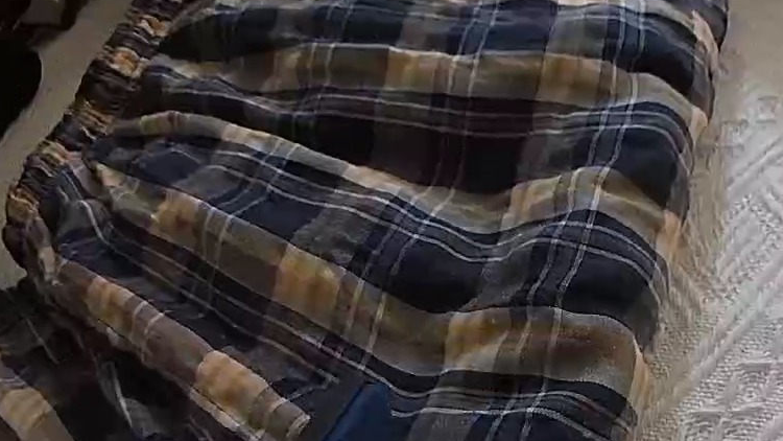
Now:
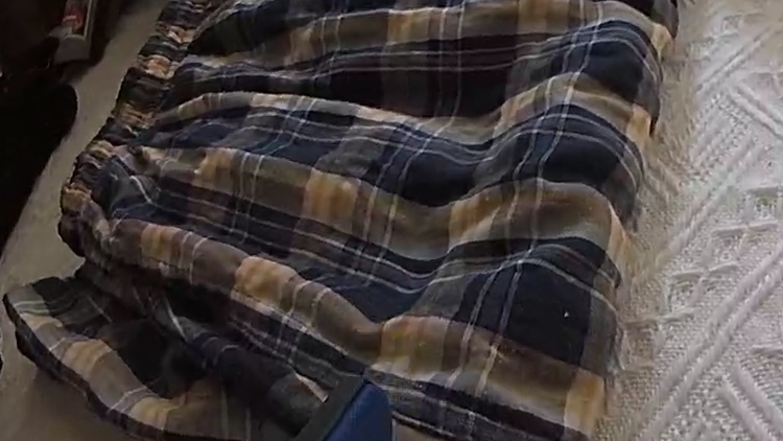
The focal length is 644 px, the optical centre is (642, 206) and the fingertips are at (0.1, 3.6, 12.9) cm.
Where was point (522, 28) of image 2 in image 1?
[543, 94]
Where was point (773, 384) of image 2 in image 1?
out of view
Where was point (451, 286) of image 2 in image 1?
[447, 425]
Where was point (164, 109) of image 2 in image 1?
[126, 116]
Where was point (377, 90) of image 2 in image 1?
[368, 142]
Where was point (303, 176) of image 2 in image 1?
[277, 251]
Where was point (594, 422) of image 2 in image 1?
out of view
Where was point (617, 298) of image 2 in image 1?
out of view
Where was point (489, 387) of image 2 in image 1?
out of view
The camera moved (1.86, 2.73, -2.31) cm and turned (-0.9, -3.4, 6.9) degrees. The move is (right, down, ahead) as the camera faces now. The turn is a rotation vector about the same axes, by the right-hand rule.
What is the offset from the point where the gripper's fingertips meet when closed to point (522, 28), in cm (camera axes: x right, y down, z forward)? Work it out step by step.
In image 1: (543, 94)
Lens distortion: too large to triangulate
Depth ≈ 20.5 cm
Right of the camera ≈ -4.0 cm
Down from the camera ≈ -5.9 cm
From the fingertips = (right, down, depth) − fingertips = (-4.0, -5.9, 20.5) − (0.1, 3.6, 12.9) = (-4.1, -9.5, 7.6) cm
Between the fingers? no
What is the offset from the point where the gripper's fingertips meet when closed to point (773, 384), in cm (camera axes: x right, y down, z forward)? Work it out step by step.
In image 1: out of view, so can't triangulate
Depth ≈ 15.1 cm
Right of the camera ≈ 3.2 cm
Down from the camera ≈ 4.3 cm
From the fingertips = (right, down, depth) − fingertips = (3.2, 4.3, 15.1) − (0.1, 3.6, 12.9) = (3.1, 0.7, 2.2) cm
Between the fingers? no
